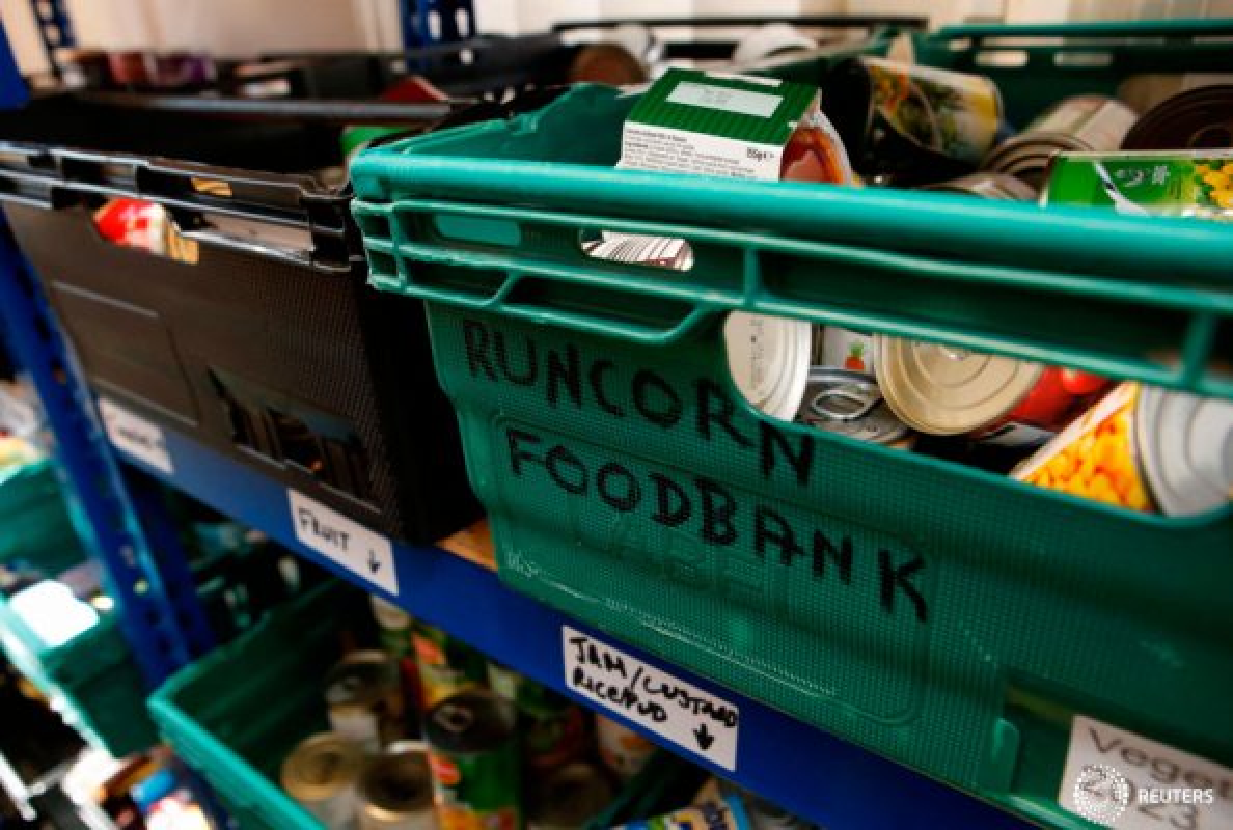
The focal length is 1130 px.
**what is distance of the white paper label at (652, 698) to the camera
Report lengths in centimeters.**
53 centimetres

**How far does the camera sit from the can with ribbed side at (1061, 135)? Report lengths in centimeters.**
66 centimetres

**What depth would a depth sensor at the camera report for the tinned goods in crate at (912, 119)? Report lengths in centimeters.**
71 centimetres

**From where this photo was taken, how far away is the canned food tin at (978, 393)? Report lengths in centimeters.**
47 centimetres

